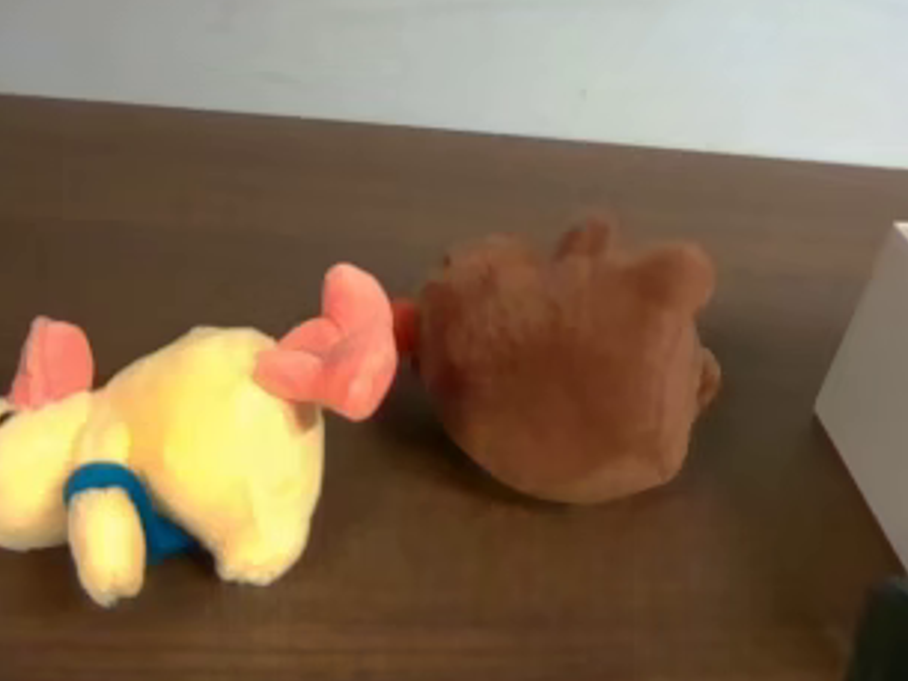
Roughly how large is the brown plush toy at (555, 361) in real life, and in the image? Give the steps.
Real span: about 10.4 cm
Opposite edges: (417, 370), (708, 353)
Span in the image = sqrt((708 - 417)^2 + (370 - 353)^2) = 291 px
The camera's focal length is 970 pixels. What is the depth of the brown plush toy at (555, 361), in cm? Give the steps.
Distance = focal length * real span / span in the image = 970 * 10.4 / 291 = 34.7 cm
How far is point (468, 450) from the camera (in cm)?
34.4
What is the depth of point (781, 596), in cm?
32.7
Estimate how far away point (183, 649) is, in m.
0.286
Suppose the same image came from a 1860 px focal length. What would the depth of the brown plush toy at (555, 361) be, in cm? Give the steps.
Distance = focal length * real span / span in the image = 1860 * 10.4 / 291 = 66.5 cm
